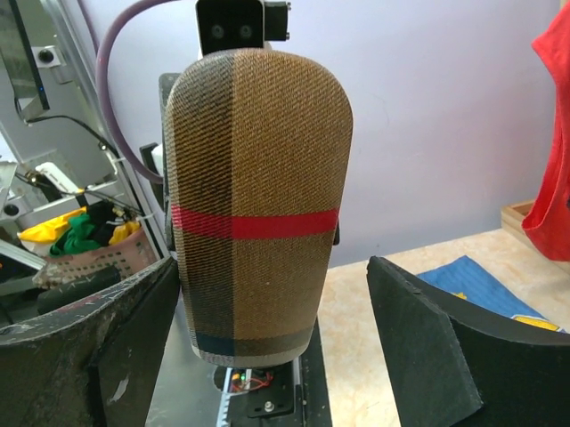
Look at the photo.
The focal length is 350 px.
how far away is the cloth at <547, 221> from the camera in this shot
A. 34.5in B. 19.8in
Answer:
B.
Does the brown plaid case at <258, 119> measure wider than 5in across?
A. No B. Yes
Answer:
A.
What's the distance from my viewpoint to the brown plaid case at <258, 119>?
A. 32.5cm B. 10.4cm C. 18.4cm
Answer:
B.
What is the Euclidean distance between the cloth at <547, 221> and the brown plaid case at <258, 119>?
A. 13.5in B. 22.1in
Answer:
B.
